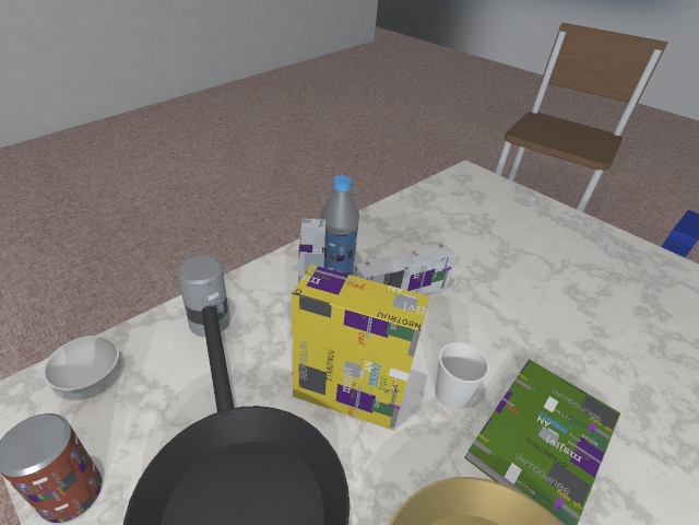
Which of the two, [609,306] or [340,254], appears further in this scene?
[609,306]

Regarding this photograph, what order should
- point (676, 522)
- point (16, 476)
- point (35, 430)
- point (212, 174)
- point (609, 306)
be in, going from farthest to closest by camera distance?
point (212, 174)
point (609, 306)
point (676, 522)
point (35, 430)
point (16, 476)

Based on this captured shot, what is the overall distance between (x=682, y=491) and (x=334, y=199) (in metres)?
0.632

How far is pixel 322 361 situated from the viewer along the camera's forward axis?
1.832 feet

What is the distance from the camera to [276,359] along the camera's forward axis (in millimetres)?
681

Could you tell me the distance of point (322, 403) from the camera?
0.616m

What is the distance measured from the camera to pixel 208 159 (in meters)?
2.460

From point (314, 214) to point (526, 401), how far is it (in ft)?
5.231

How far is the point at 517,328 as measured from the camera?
2.539 ft

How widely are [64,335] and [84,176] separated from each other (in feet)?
3.655

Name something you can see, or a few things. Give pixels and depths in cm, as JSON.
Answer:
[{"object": "bottle", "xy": [341, 228], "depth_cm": 72.5}, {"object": "bowl", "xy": [81, 364], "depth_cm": 64.1}, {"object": "can", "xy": [49, 467], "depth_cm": 42.3}]

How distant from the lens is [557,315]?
80.8cm

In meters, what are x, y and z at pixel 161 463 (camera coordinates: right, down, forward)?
(-0.222, 0.236, 0.508)

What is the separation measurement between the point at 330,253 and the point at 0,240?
173.6cm

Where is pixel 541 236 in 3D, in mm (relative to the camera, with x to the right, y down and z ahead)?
(449, -60, 1010)

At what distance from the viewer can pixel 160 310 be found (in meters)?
0.742

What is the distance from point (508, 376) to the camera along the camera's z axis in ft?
2.264

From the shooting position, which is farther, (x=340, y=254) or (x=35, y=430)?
(x=340, y=254)
